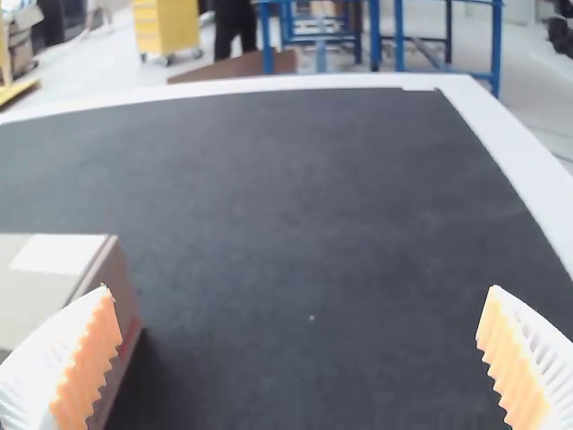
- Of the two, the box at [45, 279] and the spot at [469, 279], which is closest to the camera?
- the box at [45, 279]
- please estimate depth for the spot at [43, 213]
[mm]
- approximately 564mm
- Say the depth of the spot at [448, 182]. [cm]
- approximately 56.9cm
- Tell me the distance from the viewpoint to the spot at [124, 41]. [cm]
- approximately 578.6cm
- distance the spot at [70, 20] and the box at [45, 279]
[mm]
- approximately 7389mm
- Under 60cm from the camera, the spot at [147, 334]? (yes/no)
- yes
